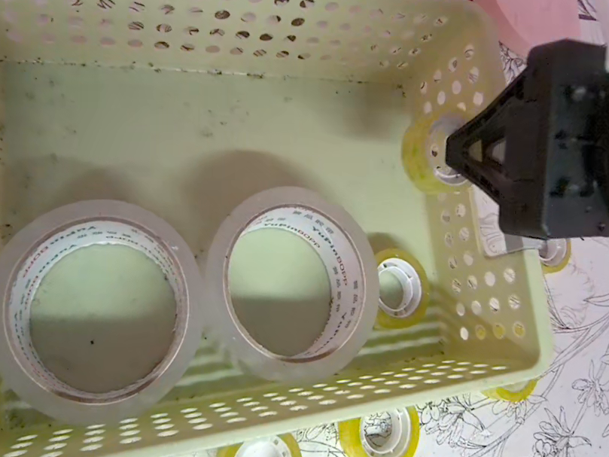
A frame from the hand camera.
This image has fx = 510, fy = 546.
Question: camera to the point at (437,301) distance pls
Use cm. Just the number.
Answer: 34.8

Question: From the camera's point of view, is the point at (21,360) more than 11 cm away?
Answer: yep

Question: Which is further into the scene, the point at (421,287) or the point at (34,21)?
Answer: point at (421,287)

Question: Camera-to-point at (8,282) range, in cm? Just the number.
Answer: 23.7

